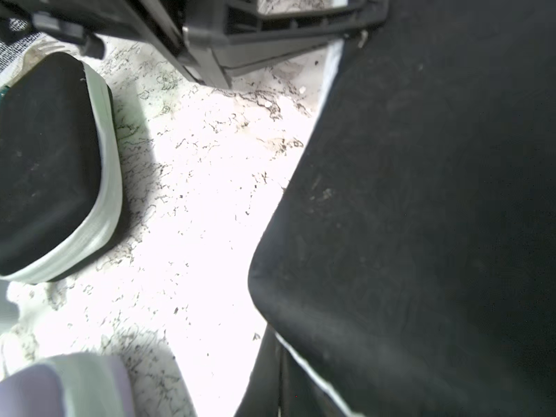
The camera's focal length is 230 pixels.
Which is farther out, the point at (x=44, y=100) or the point at (x=3, y=273)? Tell me briefly. I'd go with the point at (x=44, y=100).
What distance is the point at (x=182, y=133) from the camera at, in cm? Tell me briefly. 17.5 cm or so.
Along the viewing direction, how far away is the point at (x=117, y=105), in cm? Tell me briefly. That's 22.3 cm.
Looking at this photo, is the point at (x=42, y=216) farther from the camera than the point at (x=66, y=109)? True or false? False
Camera distance of the point at (x=254, y=176), in cm? Tell me briefly. Maybe 13.9 cm.
